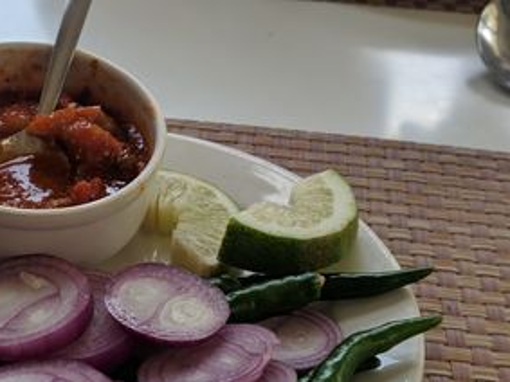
Prompt: The lime wedge at (294, 229) is how far from point (462, 235)? Reply in plain English.
Response: It comes to 104 mm.

Prompt: The white ceramic bowl at (15, 224) is how far from the bowl rim at (24, 211)? Reply in plain English.
Response: It comes to 6 mm.

Prompt: Point (161, 280) is how far from point (429, 110)? Reply in plain English.
Response: It comes to 258 mm.

Prompt: Distance from camera to the bowl rim at (24, 211): does it exceed 300 mm? Return a boolean.
Response: true

Prompt: In this picture, how far from the camera is the white ceramic bowl at (15, 224)? Reply in plain English.
Response: The camera is 555 mm from the white ceramic bowl at (15, 224).

Prompt: From this vantage point, how far off is point (161, 280)? Reply in plain English.
Response: That's 550 mm.

